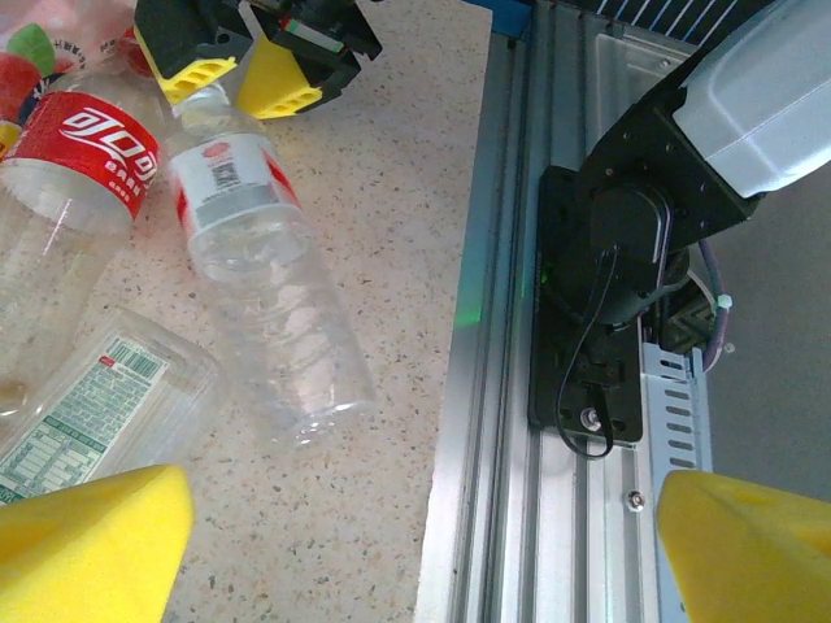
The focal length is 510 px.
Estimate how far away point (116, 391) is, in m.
0.202
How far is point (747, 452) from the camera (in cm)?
32.2
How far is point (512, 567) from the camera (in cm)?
26.6
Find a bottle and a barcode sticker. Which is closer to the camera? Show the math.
Bottle: at (295, 357), depth ~ 23.7 cm
Barcode sticker: at (75, 431), depth ~ 19.3 cm
Comparison: 19.3 < 23.7
Closer to the camera: barcode sticker
